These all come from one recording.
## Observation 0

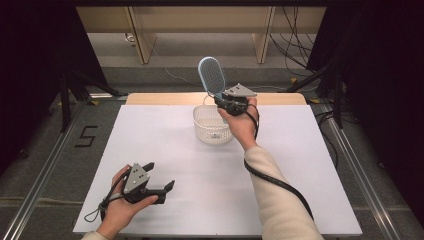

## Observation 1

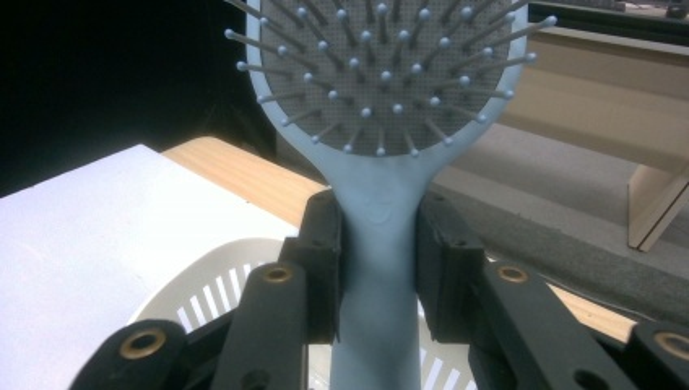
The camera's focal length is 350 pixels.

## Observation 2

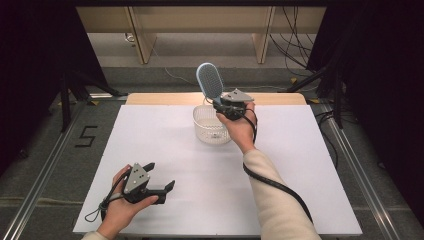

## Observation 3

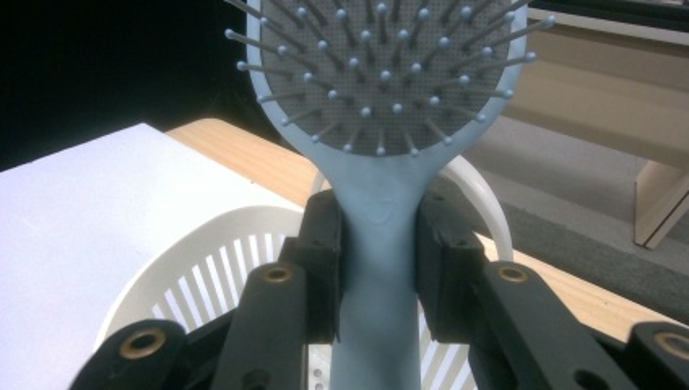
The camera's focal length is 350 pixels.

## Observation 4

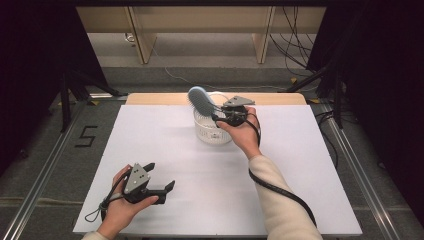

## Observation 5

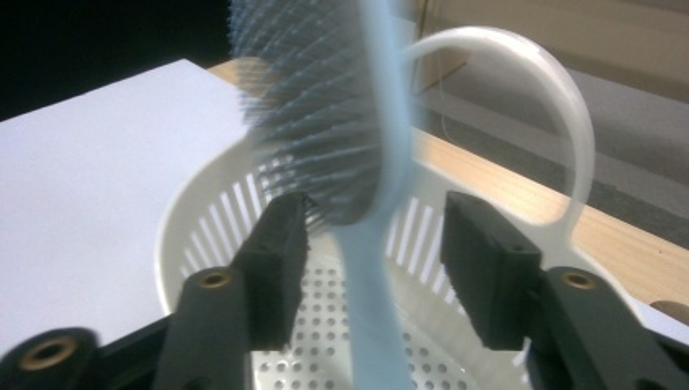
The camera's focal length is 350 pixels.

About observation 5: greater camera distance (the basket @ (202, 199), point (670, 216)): point (670, 216)
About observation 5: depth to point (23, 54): 0.610 m
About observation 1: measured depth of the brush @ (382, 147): 0.084 m
